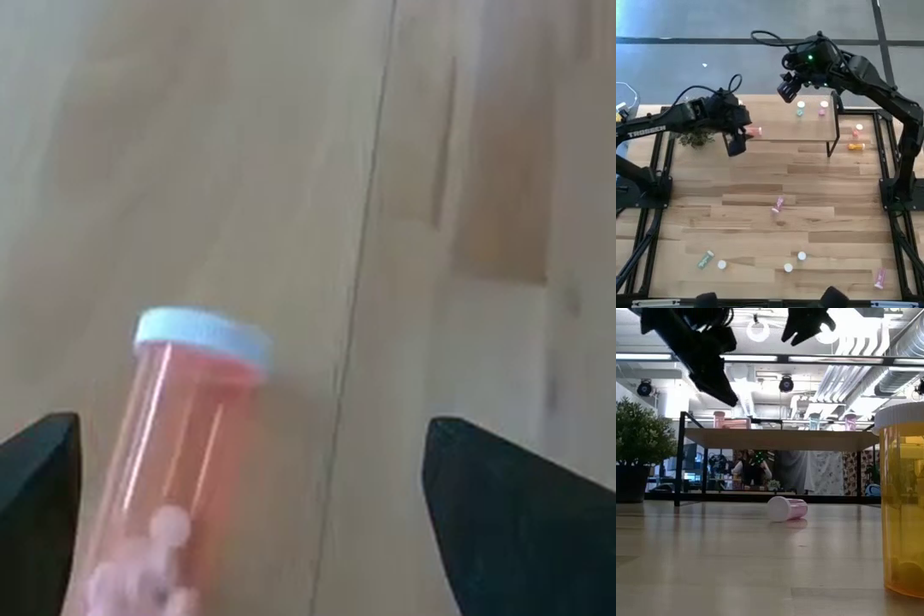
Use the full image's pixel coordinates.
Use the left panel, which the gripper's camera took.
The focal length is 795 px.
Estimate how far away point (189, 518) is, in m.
0.159
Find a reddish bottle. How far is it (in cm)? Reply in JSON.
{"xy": [169, 492], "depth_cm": 16.1}
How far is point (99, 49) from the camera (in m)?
0.211
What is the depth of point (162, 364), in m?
0.169
